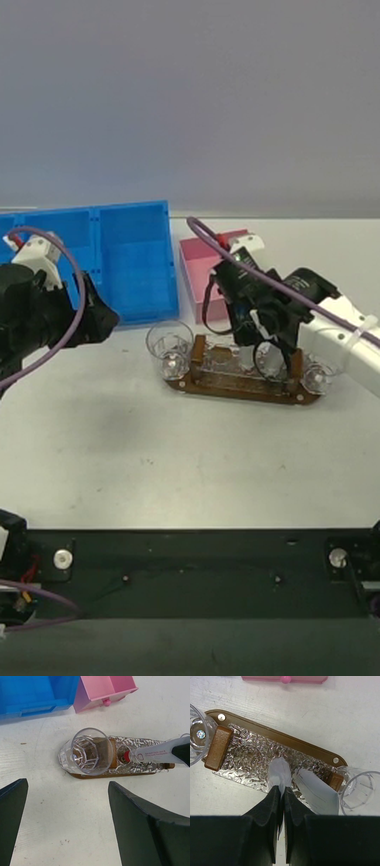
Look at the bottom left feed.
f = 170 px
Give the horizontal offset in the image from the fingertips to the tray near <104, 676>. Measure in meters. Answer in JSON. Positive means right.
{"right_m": 0.086}
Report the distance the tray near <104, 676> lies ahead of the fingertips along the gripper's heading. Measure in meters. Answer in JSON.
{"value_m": 0.404}
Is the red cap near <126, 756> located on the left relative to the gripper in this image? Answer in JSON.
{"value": false}
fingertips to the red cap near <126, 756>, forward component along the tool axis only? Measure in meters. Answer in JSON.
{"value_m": 0.160}
